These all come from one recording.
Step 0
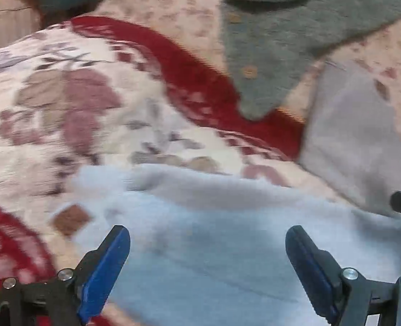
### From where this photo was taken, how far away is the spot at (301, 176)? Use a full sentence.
The z-distance from the camera to the spot at (301, 176) is 0.315m.

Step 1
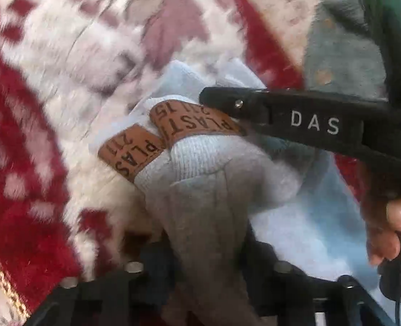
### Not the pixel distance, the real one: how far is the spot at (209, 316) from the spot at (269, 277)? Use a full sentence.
Going straight from the spot at (209, 316) to the spot at (269, 277) covers 0.052m.

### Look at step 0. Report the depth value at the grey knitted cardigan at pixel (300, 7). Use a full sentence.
Measured from the camera, the grey knitted cardigan at pixel (300, 7) is 0.313m away.

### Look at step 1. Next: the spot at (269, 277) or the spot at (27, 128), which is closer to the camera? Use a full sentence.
Checking the spot at (269, 277) against the spot at (27, 128), the one with less depth is the spot at (269, 277).

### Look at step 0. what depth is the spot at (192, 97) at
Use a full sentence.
Looking through the camera, the spot at (192, 97) is about 0.390m away.

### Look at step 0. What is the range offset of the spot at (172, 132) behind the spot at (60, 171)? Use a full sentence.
Subtracting the depth of the spot at (60, 171) from that of the spot at (172, 132) gives 0.130m.

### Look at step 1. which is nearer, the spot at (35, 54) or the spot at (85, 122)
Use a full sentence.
Weighing the spot at (35, 54) against the spot at (85, 122) for camera distance, the nearer is the spot at (35, 54).

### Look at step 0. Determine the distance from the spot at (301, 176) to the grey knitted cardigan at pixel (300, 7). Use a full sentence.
A string stretched from the spot at (301, 176) to the grey knitted cardigan at pixel (300, 7) would measure 0.320m.

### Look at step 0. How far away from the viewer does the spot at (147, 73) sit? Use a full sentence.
The spot at (147, 73) has a depth from the camera of 0.338m.

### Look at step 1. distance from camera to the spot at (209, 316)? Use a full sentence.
The spot at (209, 316) lies at roughly 0.101m from the camera.

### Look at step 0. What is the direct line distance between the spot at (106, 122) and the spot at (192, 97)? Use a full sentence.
Taking depth into account, the spot at (106, 122) and the spot at (192, 97) are 0.178m apart.

